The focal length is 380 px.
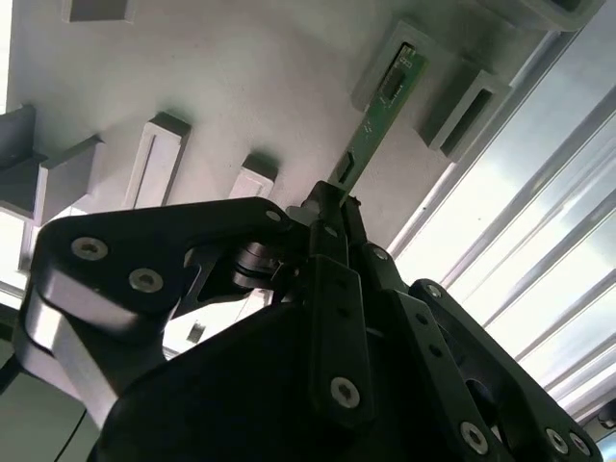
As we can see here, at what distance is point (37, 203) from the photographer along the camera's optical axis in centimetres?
16.7

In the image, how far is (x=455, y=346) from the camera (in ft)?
0.351

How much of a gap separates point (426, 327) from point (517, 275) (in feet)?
0.531

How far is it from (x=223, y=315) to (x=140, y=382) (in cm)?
20.3

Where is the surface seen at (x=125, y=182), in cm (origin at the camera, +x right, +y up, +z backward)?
(-9.6, 2.4, -20.1)

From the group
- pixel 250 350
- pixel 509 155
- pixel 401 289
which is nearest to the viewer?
pixel 250 350

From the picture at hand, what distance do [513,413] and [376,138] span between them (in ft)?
0.338

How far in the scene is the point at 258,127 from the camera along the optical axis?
181 millimetres

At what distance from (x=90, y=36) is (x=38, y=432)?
5.820 ft

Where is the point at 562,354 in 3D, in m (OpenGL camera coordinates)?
(0.171, -0.085, -0.252)

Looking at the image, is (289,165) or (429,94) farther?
(289,165)

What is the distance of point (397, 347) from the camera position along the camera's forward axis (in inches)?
3.48

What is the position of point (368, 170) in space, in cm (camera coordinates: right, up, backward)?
(3.0, 2.8, -18.9)

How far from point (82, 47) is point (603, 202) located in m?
0.265

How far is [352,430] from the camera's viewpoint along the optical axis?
6.0 centimetres

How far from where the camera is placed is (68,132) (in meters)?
0.190

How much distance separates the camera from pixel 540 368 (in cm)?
26.0

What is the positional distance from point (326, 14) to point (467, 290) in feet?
0.563

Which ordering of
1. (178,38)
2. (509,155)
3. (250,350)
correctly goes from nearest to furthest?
(250,350) < (178,38) < (509,155)

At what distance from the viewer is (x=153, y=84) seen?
0.174m

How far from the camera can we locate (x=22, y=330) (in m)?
0.080

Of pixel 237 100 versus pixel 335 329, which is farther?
pixel 237 100

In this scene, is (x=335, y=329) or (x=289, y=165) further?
(x=289, y=165)
